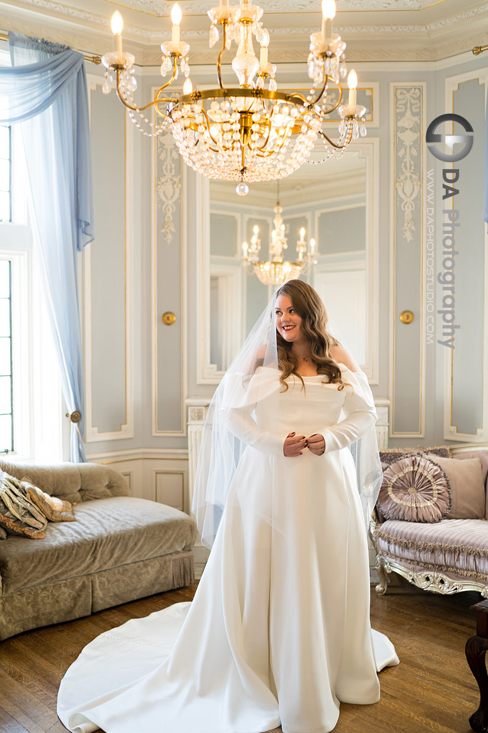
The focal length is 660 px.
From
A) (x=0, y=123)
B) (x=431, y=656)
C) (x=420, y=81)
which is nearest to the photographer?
(x=431, y=656)

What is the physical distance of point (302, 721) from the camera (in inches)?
96.4

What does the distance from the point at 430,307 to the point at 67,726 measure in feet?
11.6

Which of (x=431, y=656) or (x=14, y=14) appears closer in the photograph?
(x=431, y=656)

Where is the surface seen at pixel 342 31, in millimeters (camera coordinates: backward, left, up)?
(-4642, -696, 2358)

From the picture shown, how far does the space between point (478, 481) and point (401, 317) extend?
1364 millimetres

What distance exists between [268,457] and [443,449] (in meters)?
2.10

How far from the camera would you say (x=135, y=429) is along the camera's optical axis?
498 centimetres

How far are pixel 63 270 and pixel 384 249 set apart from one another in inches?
90.2

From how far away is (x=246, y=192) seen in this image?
2887 mm

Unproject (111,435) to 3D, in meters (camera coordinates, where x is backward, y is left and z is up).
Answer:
(-4.84, 0.97, -0.50)

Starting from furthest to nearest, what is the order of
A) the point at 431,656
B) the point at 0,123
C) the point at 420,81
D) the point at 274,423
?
1. the point at 420,81
2. the point at 0,123
3. the point at 431,656
4. the point at 274,423

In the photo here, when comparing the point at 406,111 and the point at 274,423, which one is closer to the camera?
the point at 274,423

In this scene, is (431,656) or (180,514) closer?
(431,656)

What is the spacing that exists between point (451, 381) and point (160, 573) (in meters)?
2.40

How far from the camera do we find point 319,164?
494 cm

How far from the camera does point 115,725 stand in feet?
8.19

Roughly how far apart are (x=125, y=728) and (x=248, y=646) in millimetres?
537

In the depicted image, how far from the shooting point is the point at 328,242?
498 cm

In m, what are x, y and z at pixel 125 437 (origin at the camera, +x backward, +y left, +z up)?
(-4.91, 0.88, -0.53)

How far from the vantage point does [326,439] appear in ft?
8.56

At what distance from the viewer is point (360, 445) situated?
10.3 ft

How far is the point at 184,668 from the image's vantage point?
274cm
